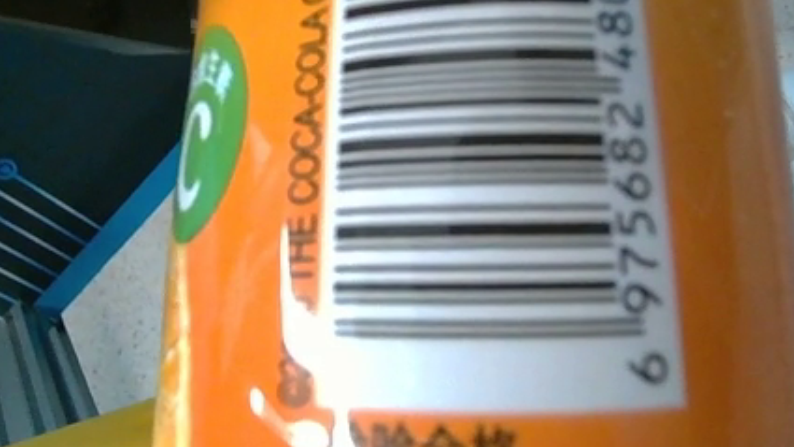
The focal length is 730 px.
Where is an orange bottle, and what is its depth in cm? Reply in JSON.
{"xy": [492, 335], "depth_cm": 5.0}
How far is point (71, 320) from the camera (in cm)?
57.4
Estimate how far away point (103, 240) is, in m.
0.638
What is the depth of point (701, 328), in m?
0.051
